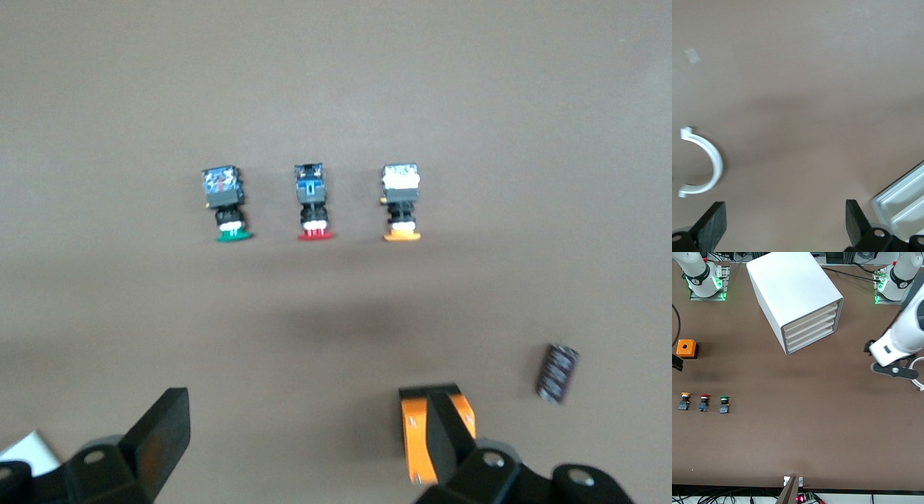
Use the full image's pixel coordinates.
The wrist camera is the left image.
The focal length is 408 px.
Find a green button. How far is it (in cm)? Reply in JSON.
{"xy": [226, 206], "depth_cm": 43.4}
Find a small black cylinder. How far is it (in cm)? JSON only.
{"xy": [559, 373], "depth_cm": 45.7}
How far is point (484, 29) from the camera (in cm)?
42.3
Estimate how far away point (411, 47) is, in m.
0.43
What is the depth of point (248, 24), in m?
0.42
